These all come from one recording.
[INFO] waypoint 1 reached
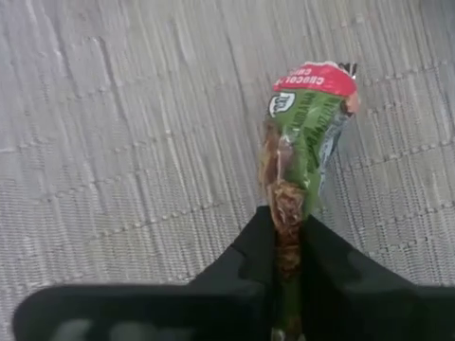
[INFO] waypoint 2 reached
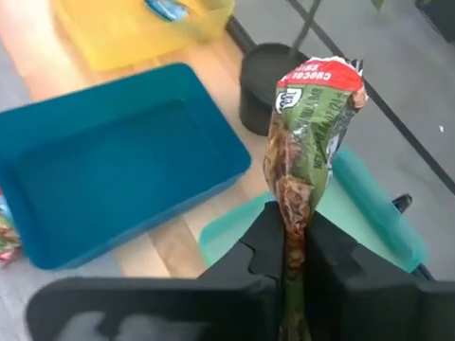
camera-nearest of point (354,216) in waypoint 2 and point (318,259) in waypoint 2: point (318,259) in waypoint 2
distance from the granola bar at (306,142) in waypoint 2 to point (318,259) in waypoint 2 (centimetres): 3.1
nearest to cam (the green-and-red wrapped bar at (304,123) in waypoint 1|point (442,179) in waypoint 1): green-and-red wrapped bar at (304,123) in waypoint 1
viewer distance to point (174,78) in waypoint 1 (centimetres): 12.4
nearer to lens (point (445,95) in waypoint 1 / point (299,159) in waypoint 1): point (299,159) in waypoint 1
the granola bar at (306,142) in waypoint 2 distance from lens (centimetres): 8.1
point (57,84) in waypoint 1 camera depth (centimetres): 12.9
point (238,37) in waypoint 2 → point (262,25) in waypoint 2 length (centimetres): 142.2
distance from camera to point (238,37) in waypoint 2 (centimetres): 56.5
